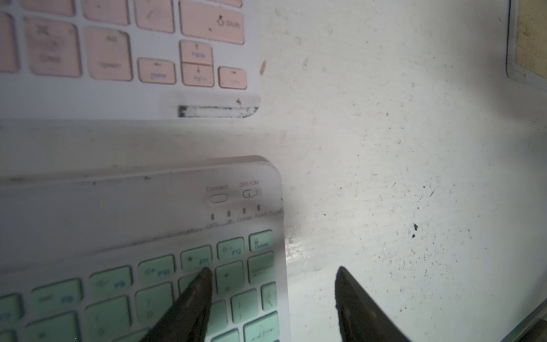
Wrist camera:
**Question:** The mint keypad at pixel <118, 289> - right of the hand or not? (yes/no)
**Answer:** No.

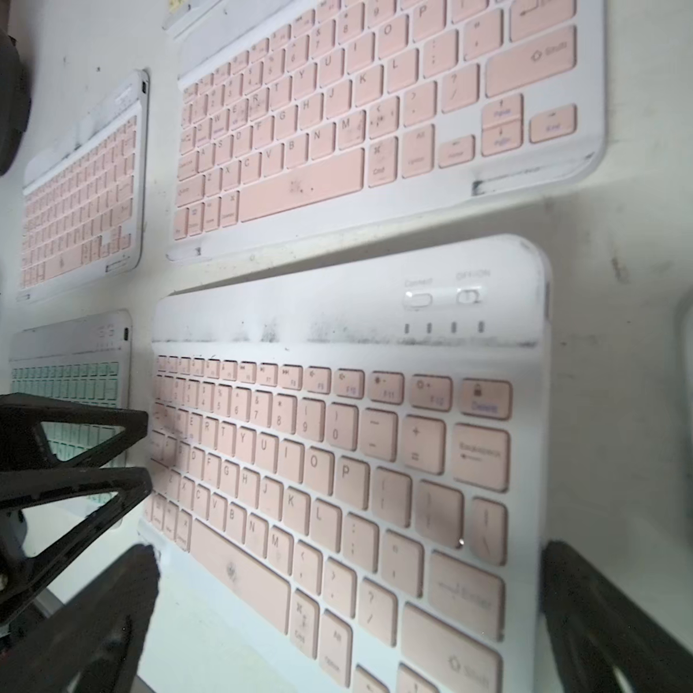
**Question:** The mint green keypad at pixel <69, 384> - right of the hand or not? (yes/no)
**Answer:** No.

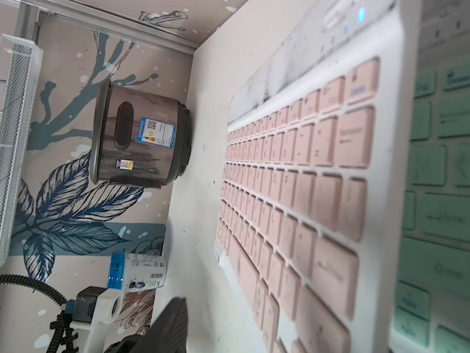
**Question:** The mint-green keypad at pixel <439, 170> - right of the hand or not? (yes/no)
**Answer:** Yes.

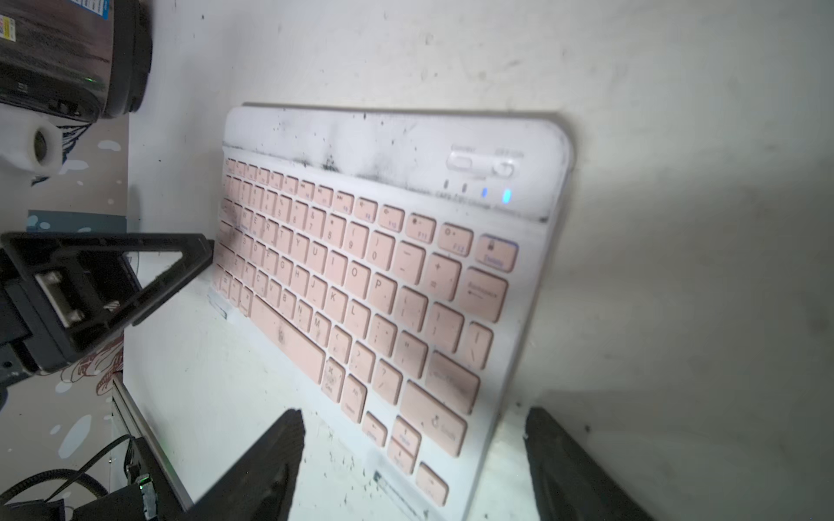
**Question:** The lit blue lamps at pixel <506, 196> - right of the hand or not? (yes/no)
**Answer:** Yes.

